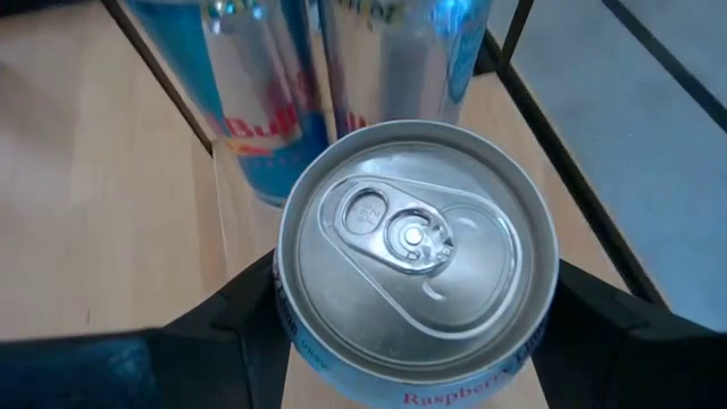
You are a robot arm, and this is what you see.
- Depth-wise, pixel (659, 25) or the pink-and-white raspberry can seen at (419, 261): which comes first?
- The closer one is the pink-and-white raspberry can seen at (419, 261).
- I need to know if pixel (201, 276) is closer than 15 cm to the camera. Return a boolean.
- False
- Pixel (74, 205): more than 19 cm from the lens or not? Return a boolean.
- True
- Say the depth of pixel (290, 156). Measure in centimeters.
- 16.3 cm or so.
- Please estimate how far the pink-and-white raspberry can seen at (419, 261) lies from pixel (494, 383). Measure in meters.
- Looks like 0.028 m.
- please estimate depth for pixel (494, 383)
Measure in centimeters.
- 7.2 cm or so.
